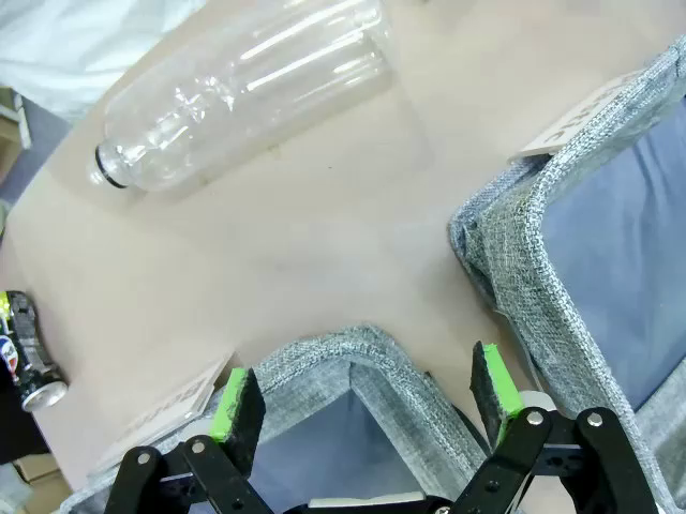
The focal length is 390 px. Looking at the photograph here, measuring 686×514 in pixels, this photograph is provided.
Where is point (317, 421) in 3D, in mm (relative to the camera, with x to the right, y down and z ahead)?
(-18, 105, 243)

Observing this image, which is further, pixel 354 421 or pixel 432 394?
pixel 354 421

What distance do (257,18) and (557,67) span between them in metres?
0.25

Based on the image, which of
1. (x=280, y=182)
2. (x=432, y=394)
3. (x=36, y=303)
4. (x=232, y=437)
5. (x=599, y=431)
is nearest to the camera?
(x=599, y=431)

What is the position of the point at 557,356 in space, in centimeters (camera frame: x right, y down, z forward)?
(9.1, 4.0, 14.6)

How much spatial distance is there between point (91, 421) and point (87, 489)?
0.12 meters

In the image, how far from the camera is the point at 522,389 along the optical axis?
22.7cm

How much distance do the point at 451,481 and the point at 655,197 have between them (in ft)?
0.81

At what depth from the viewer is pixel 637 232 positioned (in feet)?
0.71

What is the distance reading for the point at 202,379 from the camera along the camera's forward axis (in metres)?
0.25

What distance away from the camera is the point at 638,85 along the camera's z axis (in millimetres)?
124

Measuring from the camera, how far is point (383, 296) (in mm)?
248

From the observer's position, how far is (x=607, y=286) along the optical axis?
218 millimetres

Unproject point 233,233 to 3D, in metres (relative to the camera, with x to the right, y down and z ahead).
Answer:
(-0.079, -0.021, 0.269)

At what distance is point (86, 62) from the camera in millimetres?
280

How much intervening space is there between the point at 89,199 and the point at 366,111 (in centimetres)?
25.3

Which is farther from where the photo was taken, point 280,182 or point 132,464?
point 280,182

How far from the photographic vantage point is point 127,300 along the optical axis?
28.0 cm

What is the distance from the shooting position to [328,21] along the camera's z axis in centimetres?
27.3

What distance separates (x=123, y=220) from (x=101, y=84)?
0.502 feet

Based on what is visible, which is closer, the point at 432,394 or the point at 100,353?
the point at 432,394

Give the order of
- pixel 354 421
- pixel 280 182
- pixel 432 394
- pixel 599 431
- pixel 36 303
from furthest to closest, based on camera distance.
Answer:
pixel 36 303, pixel 280 182, pixel 354 421, pixel 432 394, pixel 599 431
